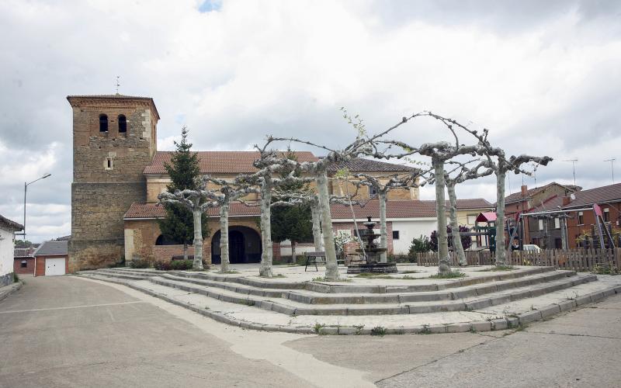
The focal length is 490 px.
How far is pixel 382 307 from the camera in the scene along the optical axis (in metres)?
9.55

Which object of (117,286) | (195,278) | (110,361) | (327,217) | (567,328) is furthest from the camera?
(117,286)

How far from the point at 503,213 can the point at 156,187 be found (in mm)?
29866

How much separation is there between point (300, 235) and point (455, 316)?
2293cm

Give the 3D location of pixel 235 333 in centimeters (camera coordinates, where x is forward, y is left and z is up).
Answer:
(897, 138, -257)

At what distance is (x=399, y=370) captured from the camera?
5.98 m

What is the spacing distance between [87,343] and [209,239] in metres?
25.8

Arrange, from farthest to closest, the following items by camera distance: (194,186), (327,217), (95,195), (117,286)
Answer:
(95,195) → (194,186) → (117,286) → (327,217)

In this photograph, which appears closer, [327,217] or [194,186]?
[327,217]

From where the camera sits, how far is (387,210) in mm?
37375

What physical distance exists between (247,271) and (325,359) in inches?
548

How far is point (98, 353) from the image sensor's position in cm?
736

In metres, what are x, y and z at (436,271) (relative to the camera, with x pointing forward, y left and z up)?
(15.84, -4.12, -2.55)

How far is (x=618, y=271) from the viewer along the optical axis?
1741 cm

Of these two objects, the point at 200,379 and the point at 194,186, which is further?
the point at 194,186

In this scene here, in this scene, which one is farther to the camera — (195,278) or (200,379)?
(195,278)

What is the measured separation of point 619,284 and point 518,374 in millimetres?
10255

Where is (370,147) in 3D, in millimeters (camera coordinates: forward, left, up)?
(14422, -1788, 1395)

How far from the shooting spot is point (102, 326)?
1016cm

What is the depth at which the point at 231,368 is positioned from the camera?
6.23m

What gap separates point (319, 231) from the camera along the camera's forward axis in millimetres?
23906

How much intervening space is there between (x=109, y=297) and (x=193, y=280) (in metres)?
3.00

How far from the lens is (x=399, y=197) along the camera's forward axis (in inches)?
1722
